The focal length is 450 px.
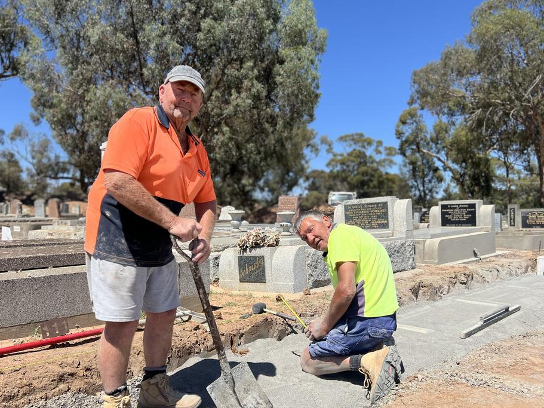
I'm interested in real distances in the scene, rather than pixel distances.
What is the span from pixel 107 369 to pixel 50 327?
1646mm

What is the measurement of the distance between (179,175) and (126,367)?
3.58 feet

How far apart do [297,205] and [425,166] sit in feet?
86.5

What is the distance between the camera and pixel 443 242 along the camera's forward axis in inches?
377

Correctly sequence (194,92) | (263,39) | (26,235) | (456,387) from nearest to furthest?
1. (194,92)
2. (456,387)
3. (26,235)
4. (263,39)

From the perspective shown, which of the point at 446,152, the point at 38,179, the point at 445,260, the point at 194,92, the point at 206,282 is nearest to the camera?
the point at 194,92

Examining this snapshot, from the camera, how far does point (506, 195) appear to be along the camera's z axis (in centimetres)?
4016

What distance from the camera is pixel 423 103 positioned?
34.4 m

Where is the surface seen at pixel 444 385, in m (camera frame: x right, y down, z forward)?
(1.22, 1.29, 3.17)

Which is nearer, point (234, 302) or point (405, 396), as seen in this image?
point (405, 396)

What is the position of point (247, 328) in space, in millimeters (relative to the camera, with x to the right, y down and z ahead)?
(-226, 1146, 4116)

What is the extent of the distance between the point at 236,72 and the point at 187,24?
121 inches

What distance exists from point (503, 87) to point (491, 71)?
1.24m

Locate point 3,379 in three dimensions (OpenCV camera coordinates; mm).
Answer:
(-1688, 1101, 2798)

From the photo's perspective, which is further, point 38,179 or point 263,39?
point 38,179

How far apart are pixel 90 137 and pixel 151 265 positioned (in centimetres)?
2504

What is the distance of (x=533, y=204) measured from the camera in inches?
1342

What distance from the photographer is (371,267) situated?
3.13 m

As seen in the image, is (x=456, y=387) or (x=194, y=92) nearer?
(x=194, y=92)

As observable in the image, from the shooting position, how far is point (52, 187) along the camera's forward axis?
51.5 m

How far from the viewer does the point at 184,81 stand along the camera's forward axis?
99.9 inches

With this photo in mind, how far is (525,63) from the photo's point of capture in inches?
956

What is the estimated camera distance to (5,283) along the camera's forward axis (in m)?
3.61
